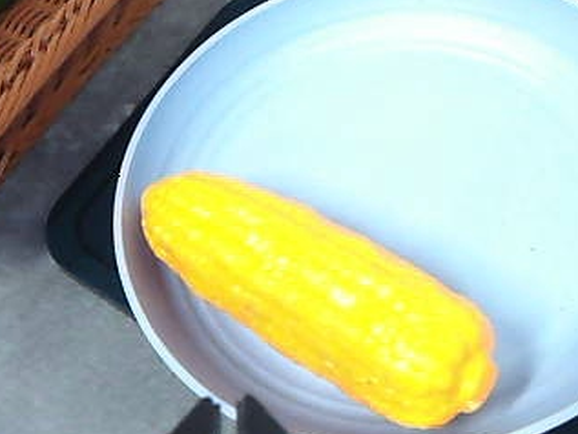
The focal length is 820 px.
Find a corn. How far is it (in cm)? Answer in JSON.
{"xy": [332, 299], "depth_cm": 24.3}
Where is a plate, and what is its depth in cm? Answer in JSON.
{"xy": [462, 115], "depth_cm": 31.7}
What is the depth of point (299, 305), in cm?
24.8
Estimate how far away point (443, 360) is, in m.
0.228
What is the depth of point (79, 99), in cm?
37.8
